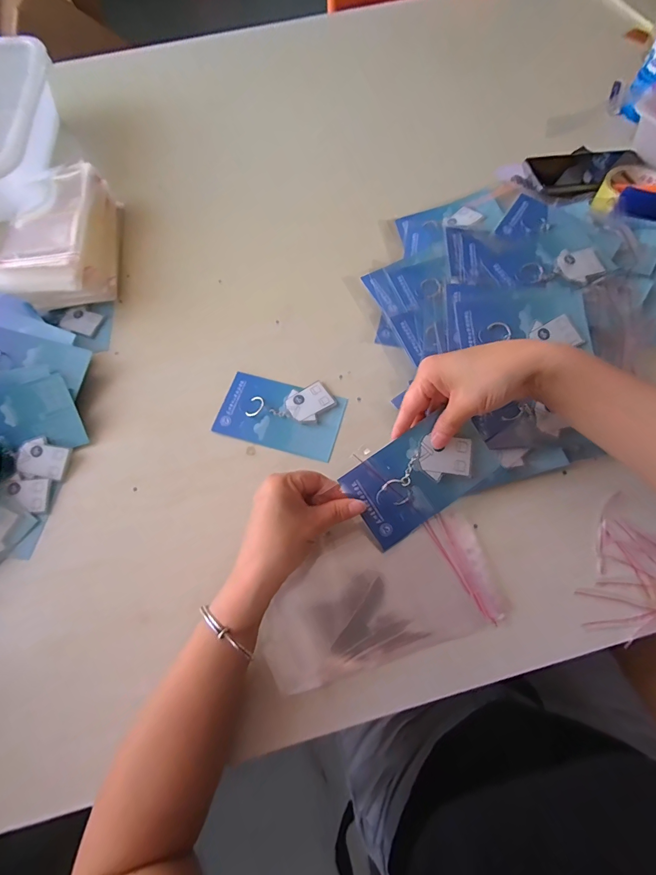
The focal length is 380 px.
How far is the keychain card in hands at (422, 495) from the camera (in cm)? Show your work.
Edge pixels: (363, 521), (480, 436)
Real size ≈ 13.3 cm
Apparent size = √((480 - 363)² + (521 - 436)²) = 145 px
Distance = focal length · real size / apparent size = 380 · 13.3 / 145 = 34.9 cm
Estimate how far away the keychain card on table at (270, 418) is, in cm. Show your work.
Edge pixels: (223, 401), (339, 432)
Real size ≈ 13.5 cm
Apparent size = √((339 - 223)² + (432 - 401)²) = 120 px
Distance = focal length · real size / apparent size = 380 · 13.5 / 120 = 42.8 cm
